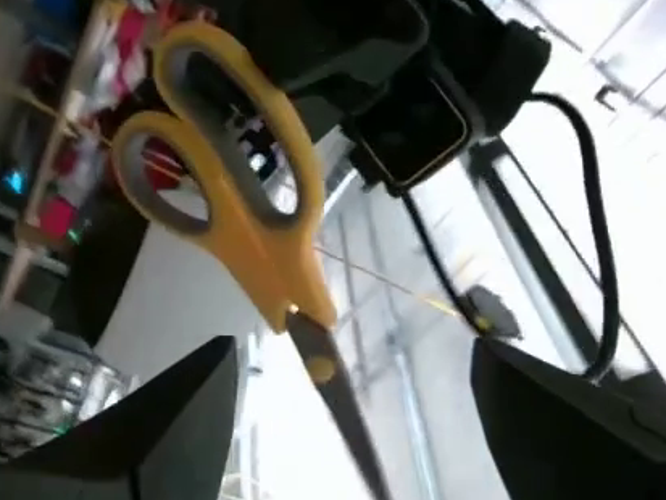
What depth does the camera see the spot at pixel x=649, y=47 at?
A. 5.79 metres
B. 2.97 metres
B
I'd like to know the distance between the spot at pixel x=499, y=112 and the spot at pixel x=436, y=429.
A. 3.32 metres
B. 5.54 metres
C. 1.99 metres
A
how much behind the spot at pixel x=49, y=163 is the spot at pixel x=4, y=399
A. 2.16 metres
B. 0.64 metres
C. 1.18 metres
A
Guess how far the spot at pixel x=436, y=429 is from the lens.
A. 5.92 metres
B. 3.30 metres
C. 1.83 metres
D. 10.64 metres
B
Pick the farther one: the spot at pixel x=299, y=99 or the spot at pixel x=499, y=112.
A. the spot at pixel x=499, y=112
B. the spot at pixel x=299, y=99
A
